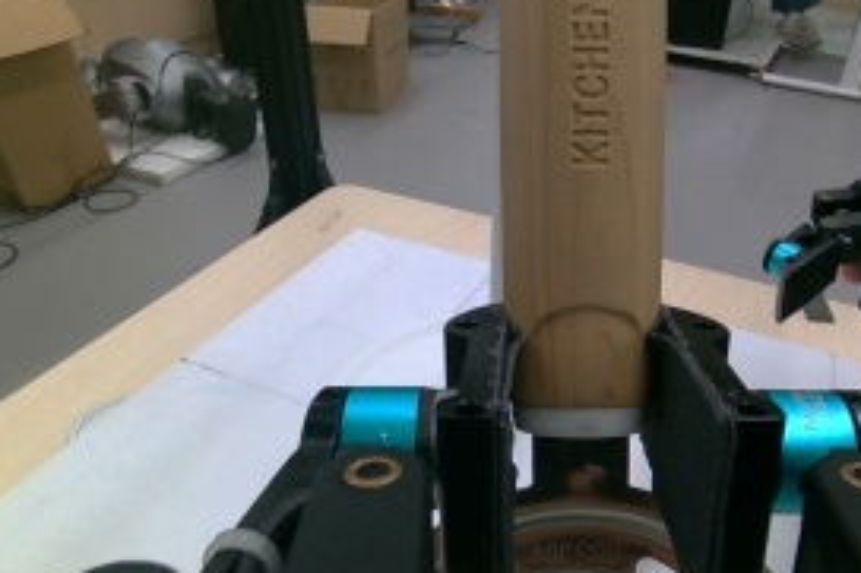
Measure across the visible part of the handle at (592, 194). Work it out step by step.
Physical size ≈ 2.0 cm
Opposite edges: (500, 192), (662, 196)
Apparent size = √((662 − 500)² + (196 − 192)²) = 162 px
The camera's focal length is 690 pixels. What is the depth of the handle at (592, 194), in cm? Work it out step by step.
Distance from the camera = focal length × physical size / apparent size = 690 × 2.0 / 162 = 8.5 cm
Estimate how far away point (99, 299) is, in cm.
152.7
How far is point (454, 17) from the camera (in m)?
3.57
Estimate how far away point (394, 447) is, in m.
0.08
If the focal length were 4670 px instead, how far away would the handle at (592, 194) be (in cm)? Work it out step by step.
Distance from the camera = focal length × physical size / apparent size = 4670 × 2.0 / 162 = 57.7 cm
